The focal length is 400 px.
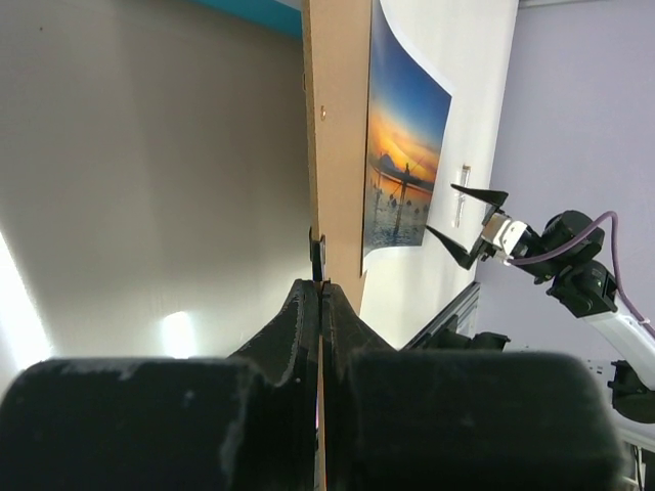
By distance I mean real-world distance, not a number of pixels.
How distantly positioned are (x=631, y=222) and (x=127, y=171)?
1062 mm

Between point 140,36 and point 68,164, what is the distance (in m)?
0.09

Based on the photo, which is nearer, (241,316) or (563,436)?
(563,436)

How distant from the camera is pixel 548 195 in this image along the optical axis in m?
1.01

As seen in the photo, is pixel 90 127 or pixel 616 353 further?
pixel 616 353

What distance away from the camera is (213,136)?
11.73 inches

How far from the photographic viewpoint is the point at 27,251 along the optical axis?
0.21m

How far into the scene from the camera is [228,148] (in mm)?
311

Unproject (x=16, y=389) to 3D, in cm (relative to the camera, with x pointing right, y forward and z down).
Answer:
(-2.7, 3.4, 1.2)

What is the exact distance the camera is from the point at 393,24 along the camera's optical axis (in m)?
0.50

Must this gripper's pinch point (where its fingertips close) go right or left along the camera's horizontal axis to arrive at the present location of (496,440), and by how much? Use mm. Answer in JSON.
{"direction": "right", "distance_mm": 16}

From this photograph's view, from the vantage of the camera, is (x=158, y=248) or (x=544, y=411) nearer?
(x=544, y=411)

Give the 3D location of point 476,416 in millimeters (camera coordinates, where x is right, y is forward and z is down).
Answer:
(12, 32, 14)

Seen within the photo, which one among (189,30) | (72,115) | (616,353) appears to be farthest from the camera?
(616,353)

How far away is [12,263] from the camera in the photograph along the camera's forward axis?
21.4cm

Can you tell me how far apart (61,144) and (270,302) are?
215 millimetres

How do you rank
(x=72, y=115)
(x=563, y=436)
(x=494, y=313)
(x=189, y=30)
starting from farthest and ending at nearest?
(x=494, y=313) > (x=189, y=30) > (x=72, y=115) > (x=563, y=436)

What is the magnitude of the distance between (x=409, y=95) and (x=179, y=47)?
0.38m

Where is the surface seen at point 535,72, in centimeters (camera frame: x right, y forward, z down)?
(50.3, 96.4, -42.6)

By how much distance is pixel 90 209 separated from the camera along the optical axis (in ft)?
0.78

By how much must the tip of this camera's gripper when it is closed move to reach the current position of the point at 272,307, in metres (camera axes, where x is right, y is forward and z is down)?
(-0.050, 0.236, 0.039)

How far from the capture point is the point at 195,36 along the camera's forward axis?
0.28 m

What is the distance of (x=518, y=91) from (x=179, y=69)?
0.96m

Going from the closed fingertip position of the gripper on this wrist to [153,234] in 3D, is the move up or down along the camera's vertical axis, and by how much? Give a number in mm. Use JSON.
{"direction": "up", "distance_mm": 27}

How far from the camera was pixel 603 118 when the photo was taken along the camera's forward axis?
907 mm

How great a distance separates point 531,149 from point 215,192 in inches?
37.12

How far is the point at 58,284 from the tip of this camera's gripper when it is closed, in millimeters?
173
